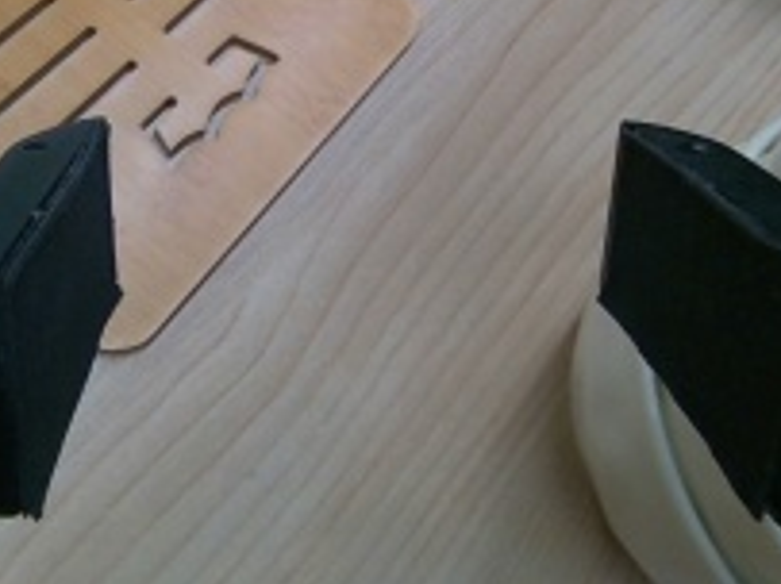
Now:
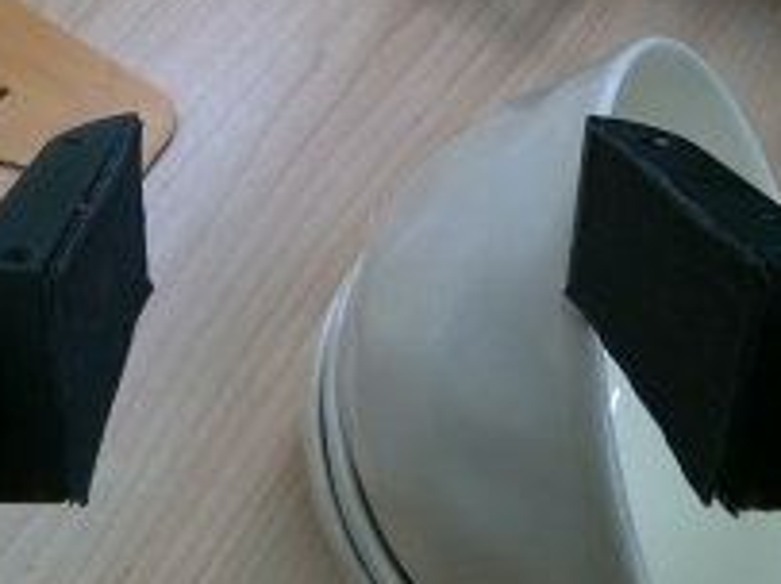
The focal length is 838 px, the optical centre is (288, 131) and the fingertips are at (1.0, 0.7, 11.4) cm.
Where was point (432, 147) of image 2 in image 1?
[678, 95]
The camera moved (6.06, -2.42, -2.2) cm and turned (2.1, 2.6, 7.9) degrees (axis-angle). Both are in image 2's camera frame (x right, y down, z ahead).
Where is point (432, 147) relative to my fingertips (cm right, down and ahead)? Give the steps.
In image 1: (678, 95)
Lens distortion: small
With the camera's turn undone = (678, 95) rotated by (-2.1, -2.6, -7.9) degrees = (626, 77)
Parallax in x = 626 - 432 = 194 px
Pixels from centre = 626 - 288 = 338 px
Depth = (focal length · move right - pixels from centre · move ahead) / parallax = (838 · 6.06 - 338 · (-2.2)) / 194 = (5078.28 - (-743.6)) / 194 = 5821.88 / 194 = 30.0 cm
Right of the camera = (x - centre x) · depth / focal length = (432 - 288) · 30.0 / 838 = 5.2 cm
Down from the camera = (y - centre y) · depth / focal length = (147 - 131) · 30.0 / 838 = 0.6 cm
From the fingertips = (right, down, depth) - fingertips = (5.2, 0.6, 30.0) - (1.0, 0.7, 11.4) = (4.2, -0.1, 18.6) cm
Between the fingers? no
